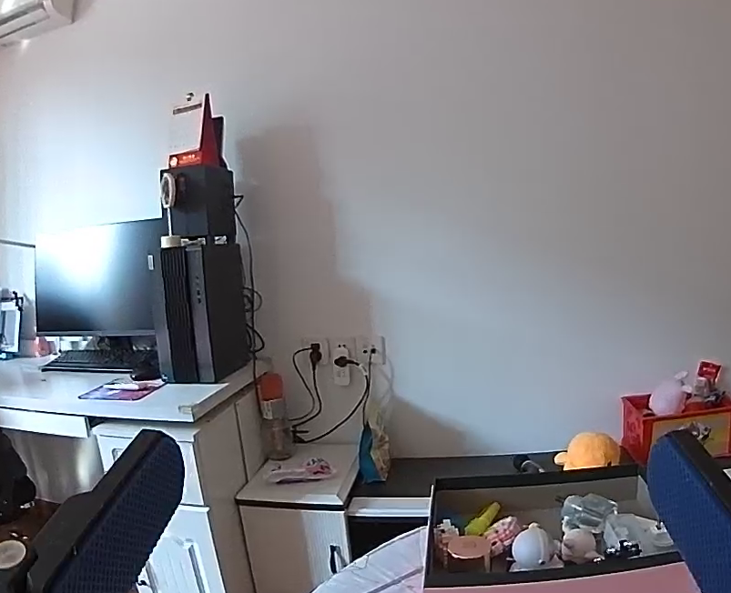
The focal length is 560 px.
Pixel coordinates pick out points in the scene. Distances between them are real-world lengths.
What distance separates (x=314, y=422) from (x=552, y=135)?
114.9 cm

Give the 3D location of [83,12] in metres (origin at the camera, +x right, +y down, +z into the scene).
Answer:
(-1.150, -1.105, 1.818)

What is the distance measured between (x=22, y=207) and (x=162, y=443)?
7.439ft

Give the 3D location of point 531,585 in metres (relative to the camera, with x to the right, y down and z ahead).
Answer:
(0.148, 0.271, 0.455)

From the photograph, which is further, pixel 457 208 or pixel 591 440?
pixel 457 208

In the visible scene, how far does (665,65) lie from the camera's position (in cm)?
149.9

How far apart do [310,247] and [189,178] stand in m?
0.438

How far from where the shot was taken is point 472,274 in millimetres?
1641

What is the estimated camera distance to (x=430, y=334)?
1672 millimetres

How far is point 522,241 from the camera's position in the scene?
1611 mm

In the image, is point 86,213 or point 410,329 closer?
point 410,329

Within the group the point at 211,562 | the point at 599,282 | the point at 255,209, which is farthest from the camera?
the point at 255,209

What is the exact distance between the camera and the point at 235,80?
5.660 feet

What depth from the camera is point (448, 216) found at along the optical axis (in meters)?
1.642

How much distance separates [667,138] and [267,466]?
157.9 centimetres

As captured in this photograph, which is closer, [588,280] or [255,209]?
[588,280]

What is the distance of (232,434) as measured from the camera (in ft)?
4.696

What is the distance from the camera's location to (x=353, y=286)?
5.572 feet

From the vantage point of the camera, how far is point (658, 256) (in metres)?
1.546

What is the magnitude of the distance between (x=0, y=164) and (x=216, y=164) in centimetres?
117.9

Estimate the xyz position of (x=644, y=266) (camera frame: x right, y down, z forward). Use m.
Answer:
(0.845, -0.088, 1.555)

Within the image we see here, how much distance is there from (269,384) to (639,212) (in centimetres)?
123.6

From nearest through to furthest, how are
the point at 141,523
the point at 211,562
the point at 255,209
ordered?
1. the point at 141,523
2. the point at 211,562
3. the point at 255,209
